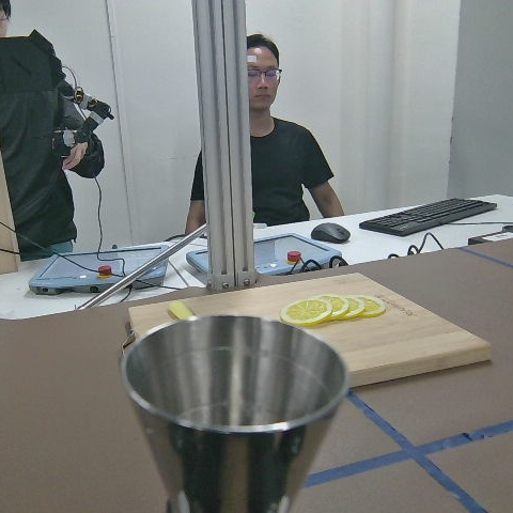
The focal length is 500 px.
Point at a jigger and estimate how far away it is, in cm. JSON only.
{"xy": [235, 395], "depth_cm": 15.8}
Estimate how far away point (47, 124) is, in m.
1.539
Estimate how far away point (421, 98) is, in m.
2.364
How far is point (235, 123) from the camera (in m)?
0.653
